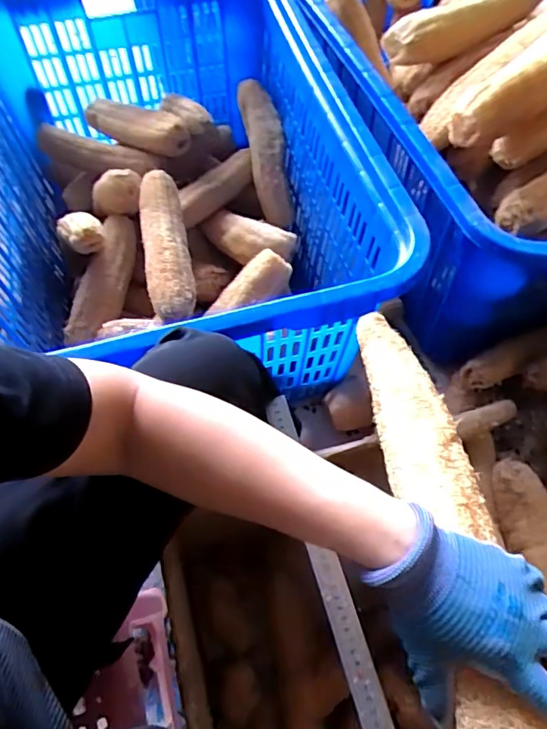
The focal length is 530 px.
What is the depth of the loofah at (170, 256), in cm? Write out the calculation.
Endpoints: (149, 171), (176, 322)
Physical size ~ 24.1 cm
Apparent size = sqrt((176 - 149)**2 + (322 - 171)**2) = 153 px
Depth = focal length * physical size / apparent size = 530 * 24.1 / 153 = 83.5 cm
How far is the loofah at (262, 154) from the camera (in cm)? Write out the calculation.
Endpoints: (252, 79), (282, 228)
Physical size ~ 28.7 cm
Apparent size = sqrt((282 - 252)**2 + (228 - 79)**2) = 152 px
Depth = focal length * physical size / apparent size = 530 * 28.7 / 152 = 100.1 cm
